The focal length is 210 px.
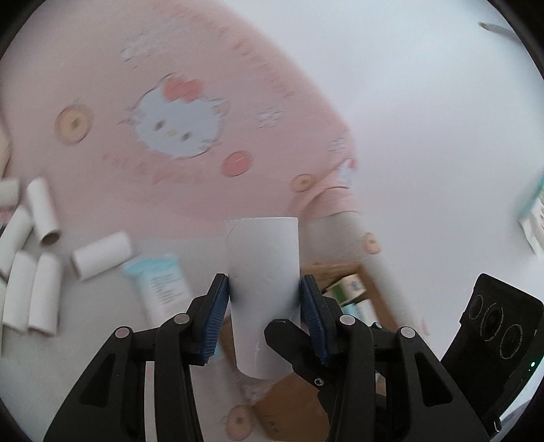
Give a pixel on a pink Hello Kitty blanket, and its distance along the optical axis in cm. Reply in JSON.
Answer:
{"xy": [176, 122], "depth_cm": 31.9}

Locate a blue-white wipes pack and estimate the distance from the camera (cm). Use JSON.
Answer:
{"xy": [160, 282], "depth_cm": 26.1}

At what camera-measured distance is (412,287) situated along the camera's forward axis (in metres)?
0.478

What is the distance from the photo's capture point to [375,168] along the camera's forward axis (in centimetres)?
60.4

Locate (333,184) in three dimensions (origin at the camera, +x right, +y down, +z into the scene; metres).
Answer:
(0.182, -0.120, 0.562)

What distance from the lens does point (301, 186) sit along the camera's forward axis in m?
0.578

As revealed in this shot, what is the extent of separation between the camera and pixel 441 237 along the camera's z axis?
460mm

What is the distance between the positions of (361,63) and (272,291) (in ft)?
2.238

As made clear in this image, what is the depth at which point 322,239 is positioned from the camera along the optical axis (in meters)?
0.547

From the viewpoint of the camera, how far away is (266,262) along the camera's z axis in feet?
0.358

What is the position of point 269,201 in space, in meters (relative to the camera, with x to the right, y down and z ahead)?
(0.002, -0.068, 0.557)

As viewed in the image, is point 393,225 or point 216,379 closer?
point 216,379

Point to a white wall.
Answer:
(441,101)

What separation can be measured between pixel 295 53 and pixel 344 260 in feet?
1.729

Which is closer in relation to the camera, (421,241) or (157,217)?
(157,217)

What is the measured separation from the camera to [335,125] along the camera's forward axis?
20.62 inches

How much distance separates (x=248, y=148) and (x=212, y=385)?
1.521ft

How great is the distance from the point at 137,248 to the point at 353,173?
62.3 centimetres

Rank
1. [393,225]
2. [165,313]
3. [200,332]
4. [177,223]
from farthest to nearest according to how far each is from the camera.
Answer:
[393,225]
[177,223]
[165,313]
[200,332]

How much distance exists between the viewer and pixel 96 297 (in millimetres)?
211

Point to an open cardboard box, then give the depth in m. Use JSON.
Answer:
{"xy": [380, 303], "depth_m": 0.411}
